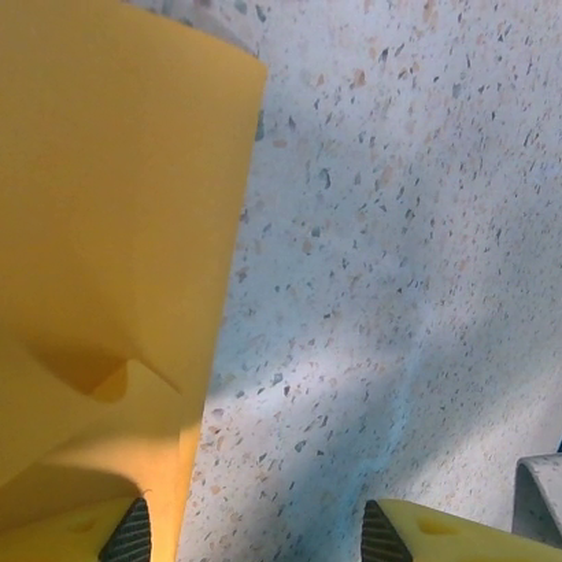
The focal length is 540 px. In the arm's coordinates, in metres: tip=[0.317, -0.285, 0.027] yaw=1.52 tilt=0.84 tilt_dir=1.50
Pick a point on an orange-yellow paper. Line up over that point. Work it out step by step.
Orange-yellow paper: pixel (29, 165)
Going straight down, the gripper lands at: (189, 477)
Error right in the picture ≈ -0.021 m
Error up in the picture ≈ 0.063 m
Picture right, in the arm's axes = (cos(yaw), sin(yaw)) = (cos(1.52), sin(1.52)) = (0.051, 0.999)
Picture up, in the arm's axes = (-sin(yaw), cos(yaw)) = (-0.999, 0.051)
Move = error right × picture right + error up × picture up = -0.021 × (0.051, 0.999) + 0.063 × (-0.999, 0.051) = (-0.064, -0.018) m
Target = tip + move = (0.317, -0.285) + (-0.064, -0.018) = (0.253, -0.303) m
Length of the move = √((-0.064)² + (-0.018)²) = 0.066 m
Lined up to begin with (within 0.02 m)? 0.066 ≥ 0.02, so no
